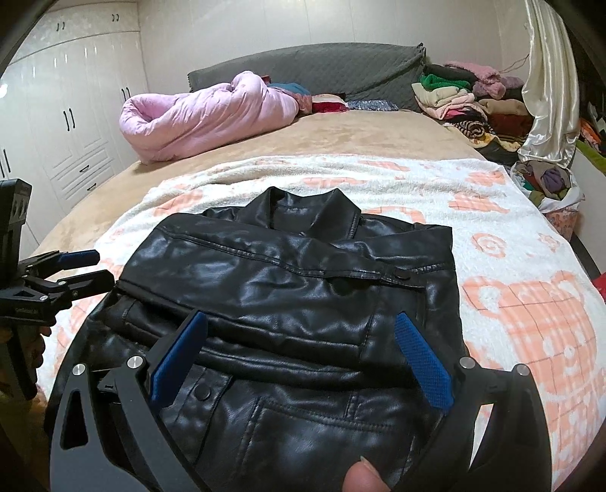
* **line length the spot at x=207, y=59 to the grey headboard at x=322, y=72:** 1206 millimeters
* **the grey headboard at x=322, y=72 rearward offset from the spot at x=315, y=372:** 1327 millimeters
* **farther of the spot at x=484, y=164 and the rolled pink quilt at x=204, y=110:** The rolled pink quilt at x=204, y=110
